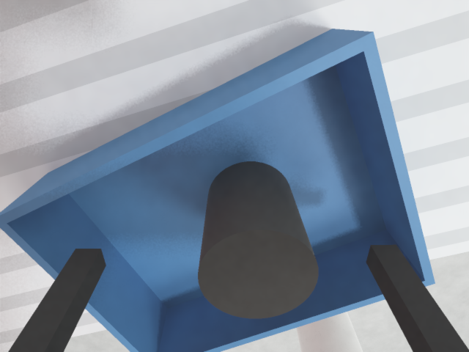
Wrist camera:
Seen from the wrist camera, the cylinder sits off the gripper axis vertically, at 2 cm up.
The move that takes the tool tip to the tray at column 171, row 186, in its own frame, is 3 cm to the left, 1 cm up and 4 cm forward.
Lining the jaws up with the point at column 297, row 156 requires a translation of 3 cm to the right and 2 cm up.
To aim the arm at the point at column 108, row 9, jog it 5 cm to the left and 9 cm up.
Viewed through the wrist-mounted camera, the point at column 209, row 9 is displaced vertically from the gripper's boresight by 9 cm up.
